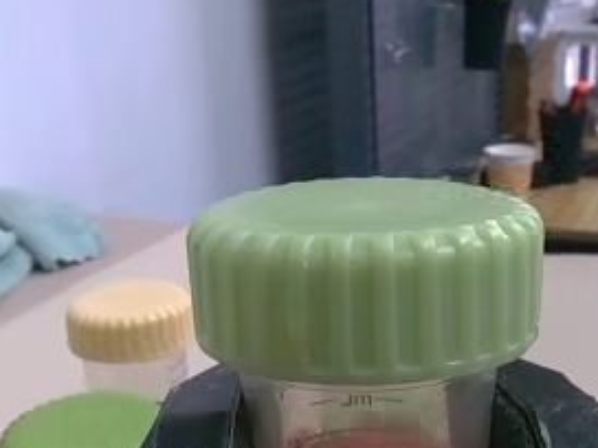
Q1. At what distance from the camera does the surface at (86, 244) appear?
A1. approximately 68.3 cm

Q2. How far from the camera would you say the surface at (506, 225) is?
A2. approximately 7.3 cm

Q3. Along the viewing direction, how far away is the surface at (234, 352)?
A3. approximately 7.3 cm

